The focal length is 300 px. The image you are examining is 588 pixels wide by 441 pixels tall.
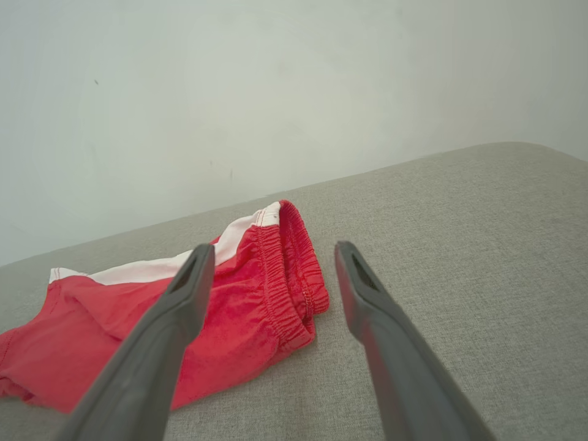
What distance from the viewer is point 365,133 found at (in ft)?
2.034

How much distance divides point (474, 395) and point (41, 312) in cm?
40.0

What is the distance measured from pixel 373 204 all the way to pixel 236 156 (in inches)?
14.77

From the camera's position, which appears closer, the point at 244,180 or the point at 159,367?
the point at 159,367

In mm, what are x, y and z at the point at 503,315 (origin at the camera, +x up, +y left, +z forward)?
(-64, -141, 199)

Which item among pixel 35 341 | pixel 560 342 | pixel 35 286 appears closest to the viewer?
pixel 560 342

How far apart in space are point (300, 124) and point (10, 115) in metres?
0.606

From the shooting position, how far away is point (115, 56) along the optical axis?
0.562 meters

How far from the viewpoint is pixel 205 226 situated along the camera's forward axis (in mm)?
426

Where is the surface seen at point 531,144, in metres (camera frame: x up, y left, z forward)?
(0.112, -0.353, 0.454)

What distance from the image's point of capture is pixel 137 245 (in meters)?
0.432

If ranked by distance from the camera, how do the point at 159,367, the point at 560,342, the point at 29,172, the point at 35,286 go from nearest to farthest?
the point at 159,367
the point at 560,342
the point at 35,286
the point at 29,172

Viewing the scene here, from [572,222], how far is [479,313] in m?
0.140

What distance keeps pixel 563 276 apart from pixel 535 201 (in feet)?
0.364

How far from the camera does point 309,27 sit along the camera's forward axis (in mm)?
545

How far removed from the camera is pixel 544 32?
21.28 inches

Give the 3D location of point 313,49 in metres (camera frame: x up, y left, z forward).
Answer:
(0.305, -0.034, 0.558)

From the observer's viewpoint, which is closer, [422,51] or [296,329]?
[296,329]

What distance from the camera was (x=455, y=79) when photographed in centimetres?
57.6

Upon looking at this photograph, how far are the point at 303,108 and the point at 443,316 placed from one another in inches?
19.42

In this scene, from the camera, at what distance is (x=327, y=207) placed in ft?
1.251

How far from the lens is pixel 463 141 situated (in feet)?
2.042
